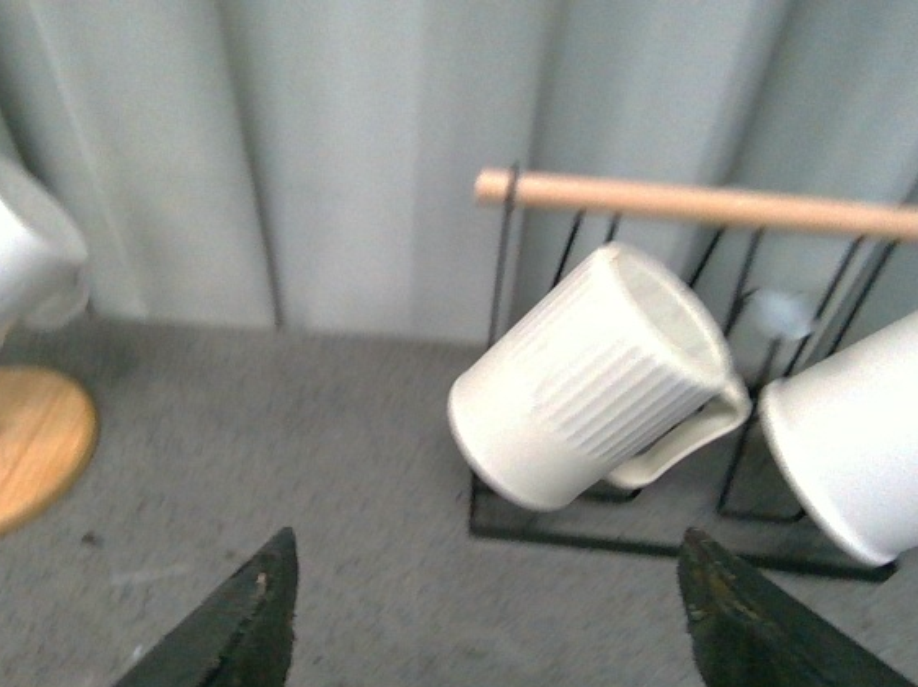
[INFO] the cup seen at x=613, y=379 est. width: 0.117m
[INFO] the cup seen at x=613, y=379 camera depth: 0.243m
